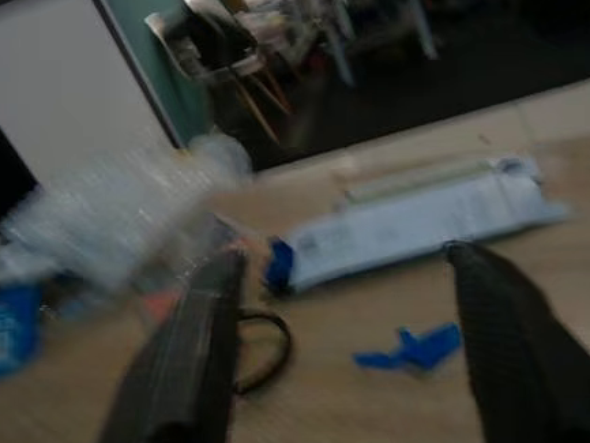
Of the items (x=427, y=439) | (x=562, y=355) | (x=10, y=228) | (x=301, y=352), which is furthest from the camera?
(x=10, y=228)

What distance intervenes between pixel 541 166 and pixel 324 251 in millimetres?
183

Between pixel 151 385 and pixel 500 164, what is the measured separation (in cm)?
41.0

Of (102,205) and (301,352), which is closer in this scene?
(301,352)

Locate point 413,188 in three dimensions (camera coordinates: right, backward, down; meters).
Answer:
(0.095, -0.441, -0.025)

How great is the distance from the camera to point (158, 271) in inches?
19.97

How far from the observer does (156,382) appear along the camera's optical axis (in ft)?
0.242

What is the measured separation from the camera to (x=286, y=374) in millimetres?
354

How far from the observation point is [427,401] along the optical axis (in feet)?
0.966

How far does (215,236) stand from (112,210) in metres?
0.113

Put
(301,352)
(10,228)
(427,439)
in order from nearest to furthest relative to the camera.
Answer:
(427,439)
(301,352)
(10,228)

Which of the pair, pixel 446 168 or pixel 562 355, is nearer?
pixel 562 355

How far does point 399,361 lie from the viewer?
0.325 meters

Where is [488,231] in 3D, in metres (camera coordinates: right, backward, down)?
(0.133, -0.382, 0.007)

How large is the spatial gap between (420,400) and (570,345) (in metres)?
0.233

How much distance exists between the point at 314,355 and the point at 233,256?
0.879 feet

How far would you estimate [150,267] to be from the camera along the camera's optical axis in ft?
1.710

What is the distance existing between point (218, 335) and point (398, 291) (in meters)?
0.306

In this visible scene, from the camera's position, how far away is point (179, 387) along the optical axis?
73mm

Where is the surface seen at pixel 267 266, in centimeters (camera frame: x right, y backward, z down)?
(-2.0, -42.2, 3.4)

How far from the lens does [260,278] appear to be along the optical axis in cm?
45.5

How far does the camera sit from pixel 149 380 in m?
0.074
